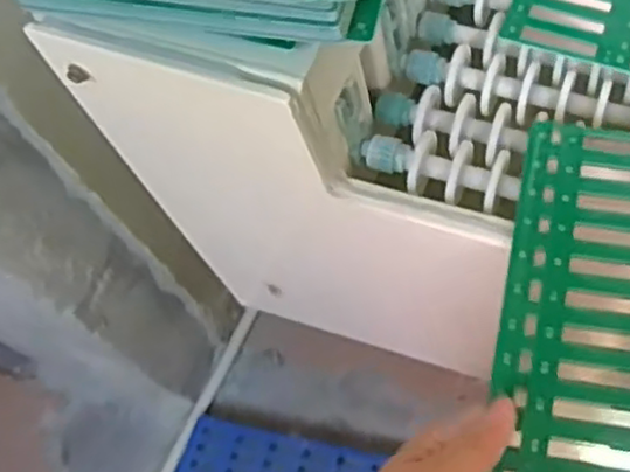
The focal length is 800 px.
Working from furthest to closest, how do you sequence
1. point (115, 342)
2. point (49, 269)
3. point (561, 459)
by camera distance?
point (115, 342) → point (49, 269) → point (561, 459)

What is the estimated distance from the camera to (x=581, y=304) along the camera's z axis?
41.1 cm

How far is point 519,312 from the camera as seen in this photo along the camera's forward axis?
0.418 meters

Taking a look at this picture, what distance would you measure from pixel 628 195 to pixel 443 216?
107 millimetres

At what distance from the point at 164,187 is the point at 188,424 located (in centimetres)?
94.3

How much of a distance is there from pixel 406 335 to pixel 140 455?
90.3cm

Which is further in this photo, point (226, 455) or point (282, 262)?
point (226, 455)

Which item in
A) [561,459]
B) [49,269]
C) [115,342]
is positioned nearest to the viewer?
[561,459]

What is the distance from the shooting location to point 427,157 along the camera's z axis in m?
0.481

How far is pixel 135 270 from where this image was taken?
114.6 centimetres

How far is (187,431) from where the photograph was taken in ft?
4.780

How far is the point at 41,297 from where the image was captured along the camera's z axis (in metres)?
1.005

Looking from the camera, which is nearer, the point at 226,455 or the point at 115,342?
the point at 115,342

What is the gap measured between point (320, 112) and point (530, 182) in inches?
4.93

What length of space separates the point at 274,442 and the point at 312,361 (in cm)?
14.1

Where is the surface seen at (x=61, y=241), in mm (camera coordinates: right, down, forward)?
(-274, 1, 987)

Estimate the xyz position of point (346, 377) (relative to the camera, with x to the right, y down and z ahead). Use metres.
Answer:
(0.061, 0.238, 1.411)

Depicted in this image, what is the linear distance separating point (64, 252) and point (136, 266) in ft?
0.503

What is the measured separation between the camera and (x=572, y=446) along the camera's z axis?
387 millimetres

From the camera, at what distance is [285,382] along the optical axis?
1455 mm

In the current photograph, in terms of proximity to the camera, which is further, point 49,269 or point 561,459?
point 49,269

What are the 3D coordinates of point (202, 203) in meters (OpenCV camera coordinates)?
(-0.076, -0.025, 0.601)

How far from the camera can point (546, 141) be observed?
0.451m
